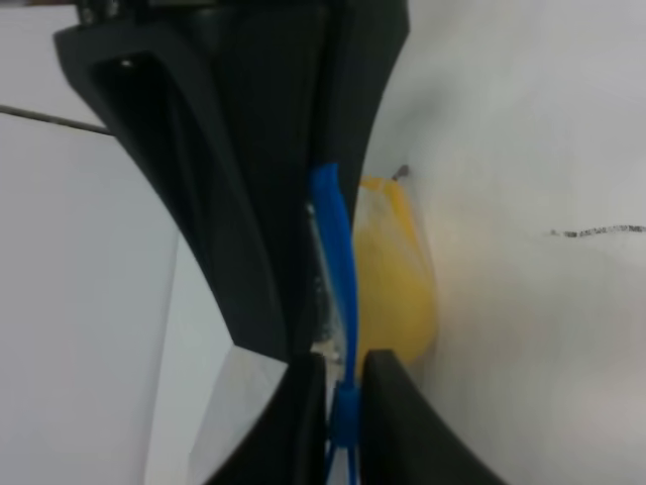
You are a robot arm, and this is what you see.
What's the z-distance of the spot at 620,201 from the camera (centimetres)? 22.1 cm
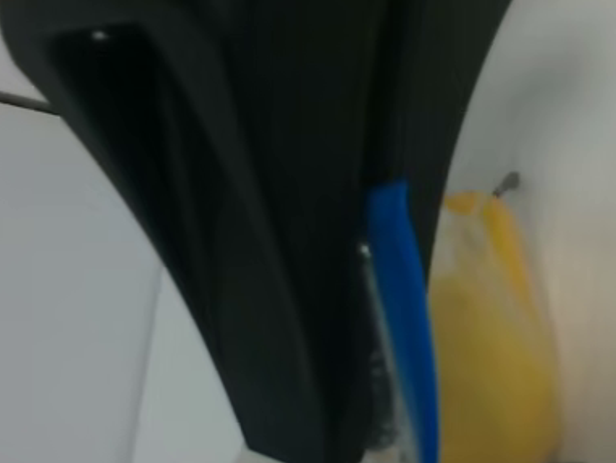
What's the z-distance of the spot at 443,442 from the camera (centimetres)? 24.3 cm
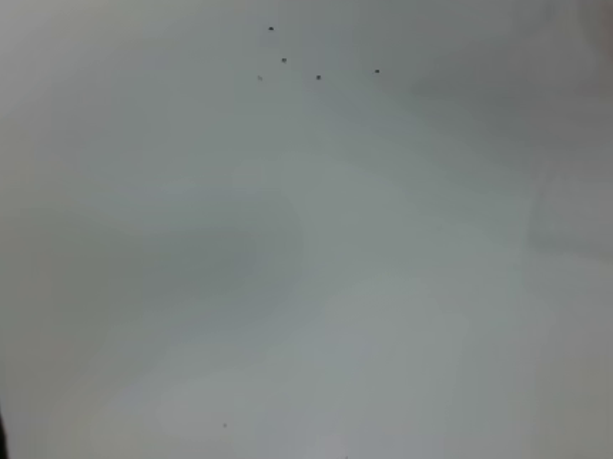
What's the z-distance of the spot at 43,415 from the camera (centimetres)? 38.1 cm
